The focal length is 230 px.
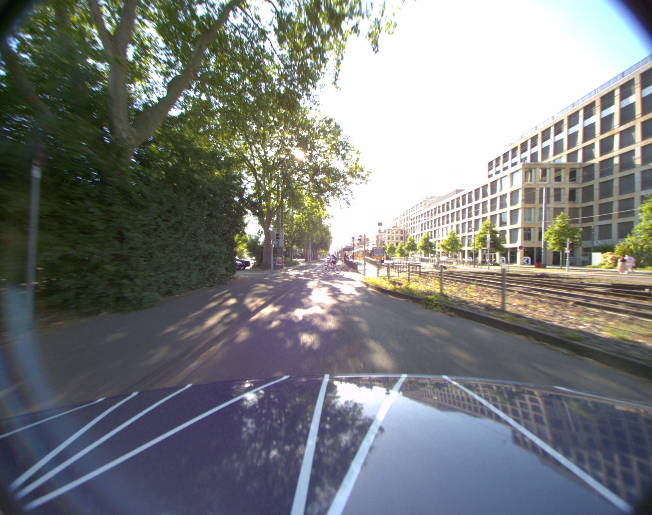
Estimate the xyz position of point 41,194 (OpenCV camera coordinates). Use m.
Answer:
(-5.79, -1.33, 4.63)

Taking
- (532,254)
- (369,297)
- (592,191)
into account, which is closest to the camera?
(369,297)

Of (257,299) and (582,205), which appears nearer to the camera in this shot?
(257,299)

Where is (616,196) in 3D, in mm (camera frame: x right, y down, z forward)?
(47264, -10337, 37385)

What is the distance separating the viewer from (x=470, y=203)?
192 ft

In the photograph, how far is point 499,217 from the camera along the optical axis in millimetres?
48597

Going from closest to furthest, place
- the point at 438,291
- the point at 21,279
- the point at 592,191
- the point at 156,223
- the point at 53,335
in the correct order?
the point at 21,279, the point at 53,335, the point at 156,223, the point at 438,291, the point at 592,191

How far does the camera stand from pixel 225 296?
26.6ft

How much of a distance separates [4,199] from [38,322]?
9.44 ft

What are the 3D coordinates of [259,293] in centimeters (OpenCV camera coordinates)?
(-263, 131, 891)

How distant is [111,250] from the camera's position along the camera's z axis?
5354 millimetres

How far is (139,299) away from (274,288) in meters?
5.14

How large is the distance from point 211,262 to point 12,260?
5.13m

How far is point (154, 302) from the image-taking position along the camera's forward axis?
6.34 meters

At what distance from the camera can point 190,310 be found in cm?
619

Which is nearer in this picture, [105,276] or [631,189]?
[105,276]

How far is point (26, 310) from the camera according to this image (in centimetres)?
440

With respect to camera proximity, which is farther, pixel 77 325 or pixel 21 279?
pixel 77 325

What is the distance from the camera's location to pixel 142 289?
587 cm

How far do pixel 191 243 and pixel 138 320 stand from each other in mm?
3515

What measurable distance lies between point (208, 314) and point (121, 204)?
344 centimetres

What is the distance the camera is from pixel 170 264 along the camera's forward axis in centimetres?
703

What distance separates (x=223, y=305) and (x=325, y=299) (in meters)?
3.51
